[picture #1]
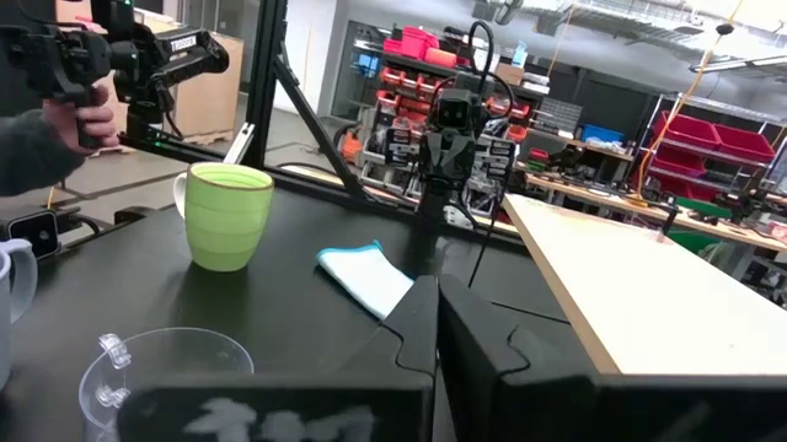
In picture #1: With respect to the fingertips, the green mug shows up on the left side of the frame.
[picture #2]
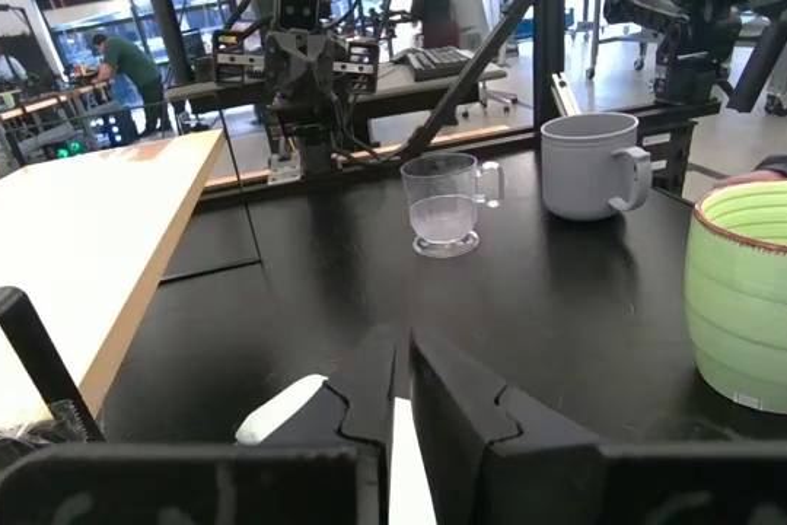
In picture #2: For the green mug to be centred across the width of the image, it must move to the left.
